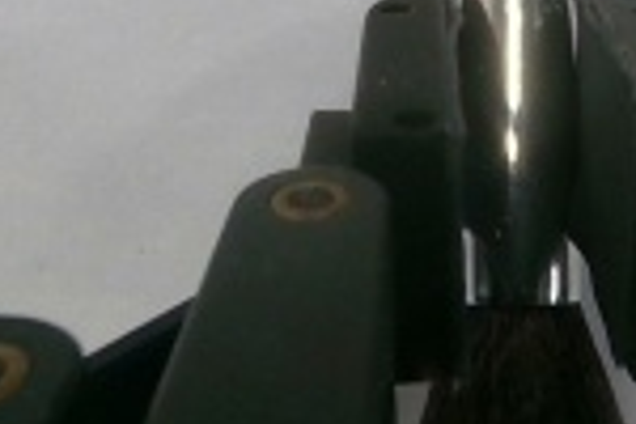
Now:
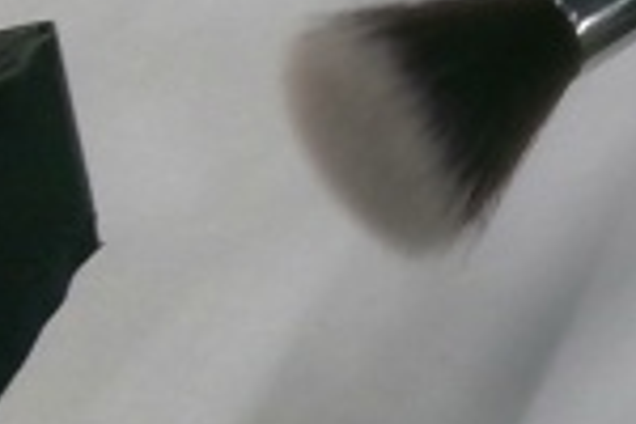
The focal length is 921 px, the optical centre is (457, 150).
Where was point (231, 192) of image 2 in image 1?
out of view
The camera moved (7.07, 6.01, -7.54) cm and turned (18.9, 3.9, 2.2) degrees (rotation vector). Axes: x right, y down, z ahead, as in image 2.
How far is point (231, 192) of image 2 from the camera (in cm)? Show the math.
Match in image 1: out of view, so can't triangulate
Depth ≈ 17.4 cm
